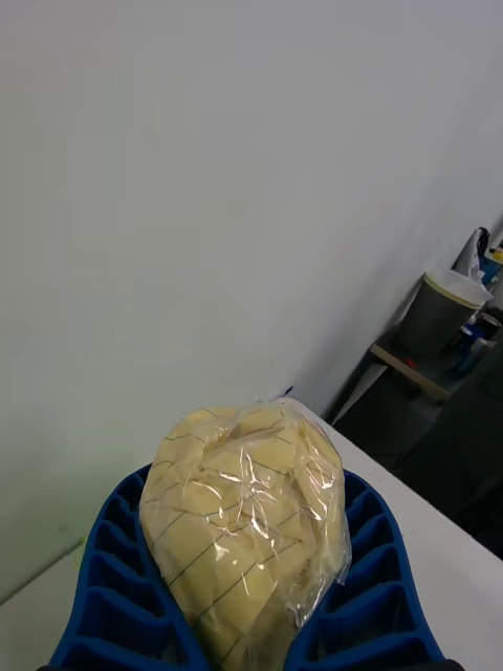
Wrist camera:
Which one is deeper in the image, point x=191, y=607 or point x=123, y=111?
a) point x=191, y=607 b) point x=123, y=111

b) point x=123, y=111

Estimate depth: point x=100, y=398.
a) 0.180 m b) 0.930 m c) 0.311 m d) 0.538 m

c) 0.311 m

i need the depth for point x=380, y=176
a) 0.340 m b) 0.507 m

b) 0.507 m

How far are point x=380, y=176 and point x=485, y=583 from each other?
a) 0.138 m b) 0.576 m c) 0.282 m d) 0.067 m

b) 0.576 m

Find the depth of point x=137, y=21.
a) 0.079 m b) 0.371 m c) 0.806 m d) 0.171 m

d) 0.171 m

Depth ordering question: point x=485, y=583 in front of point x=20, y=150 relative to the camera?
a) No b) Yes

a) No

